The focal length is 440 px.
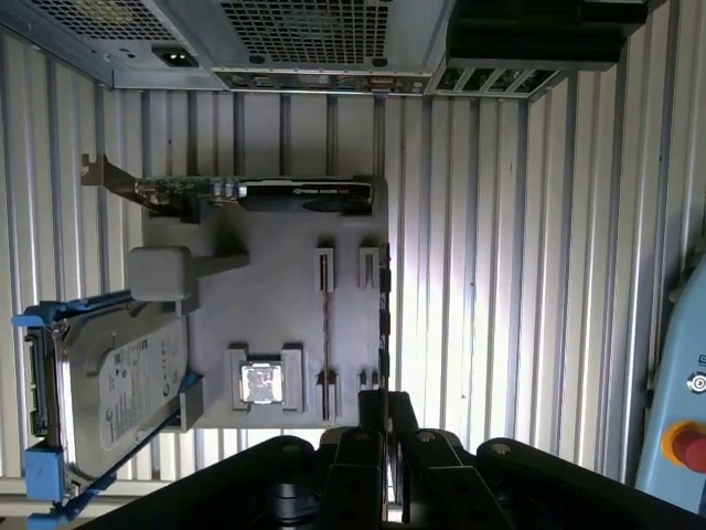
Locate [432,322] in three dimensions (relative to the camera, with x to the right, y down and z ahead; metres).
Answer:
(0.068, 0.045, 0.372)

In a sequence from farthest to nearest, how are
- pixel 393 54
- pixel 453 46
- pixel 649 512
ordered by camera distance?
pixel 393 54 → pixel 453 46 → pixel 649 512

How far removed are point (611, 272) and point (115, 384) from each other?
0.388 m

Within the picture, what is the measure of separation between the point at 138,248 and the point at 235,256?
4.13 inches

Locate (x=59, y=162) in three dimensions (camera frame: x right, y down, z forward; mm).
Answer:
(-248, -90, 362)

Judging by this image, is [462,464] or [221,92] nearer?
[462,464]

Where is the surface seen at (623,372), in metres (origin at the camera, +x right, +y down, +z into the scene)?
(0.236, 0.090, 0.378)

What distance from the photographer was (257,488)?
0.328 ft

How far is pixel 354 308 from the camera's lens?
367mm

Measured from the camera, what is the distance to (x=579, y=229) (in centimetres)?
36.5

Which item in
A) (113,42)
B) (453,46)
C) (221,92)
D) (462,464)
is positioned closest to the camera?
(462,464)

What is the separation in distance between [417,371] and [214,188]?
22.2 cm

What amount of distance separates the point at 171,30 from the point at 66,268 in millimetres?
232

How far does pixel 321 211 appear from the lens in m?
0.333

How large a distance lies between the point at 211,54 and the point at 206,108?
8.4 centimetres

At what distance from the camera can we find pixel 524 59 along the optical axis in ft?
0.745

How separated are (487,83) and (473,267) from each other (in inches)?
5.67

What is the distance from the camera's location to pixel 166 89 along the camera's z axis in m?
0.354

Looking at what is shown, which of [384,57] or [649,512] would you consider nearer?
[649,512]

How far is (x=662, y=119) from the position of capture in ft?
1.171

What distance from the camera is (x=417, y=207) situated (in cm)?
36.3

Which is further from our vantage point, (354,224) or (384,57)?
(354,224)

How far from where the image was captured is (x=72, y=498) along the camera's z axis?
9.23 inches
